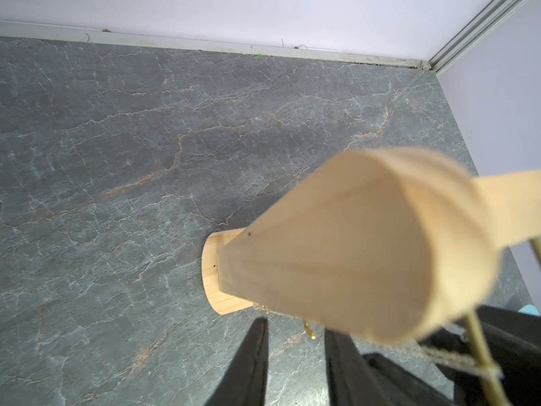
how much further is the point at [182, 111] than the point at [110, 361] from the cam -> Roughly 86 mm.
What's the camera depth reading for the point at [154, 312]? -> Roughly 260 mm.
Can you see whether the point at [384, 122] or the point at [245, 370] is farther from the camera? -> The point at [384, 122].
